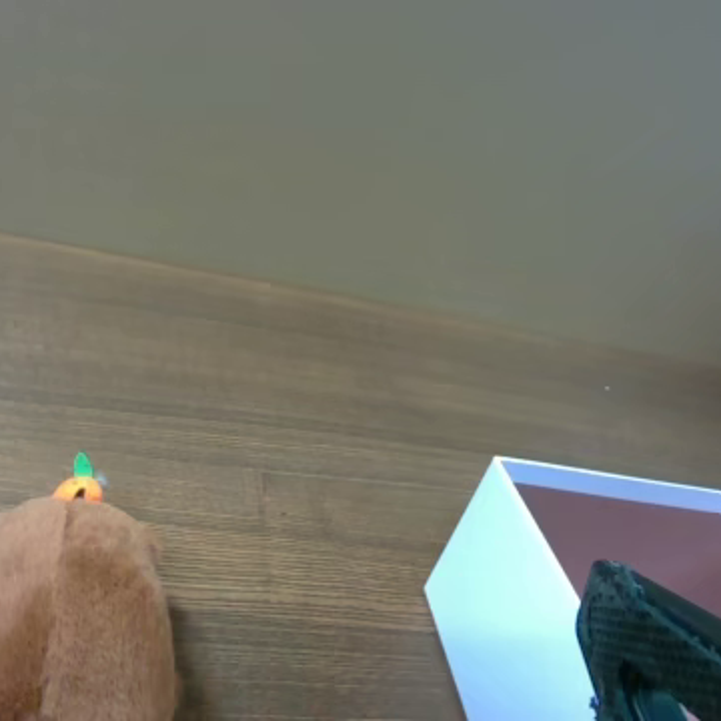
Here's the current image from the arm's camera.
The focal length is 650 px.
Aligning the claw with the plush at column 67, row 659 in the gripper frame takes 6 cm left and 8 cm down.
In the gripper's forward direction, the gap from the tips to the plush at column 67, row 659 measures 5 cm.
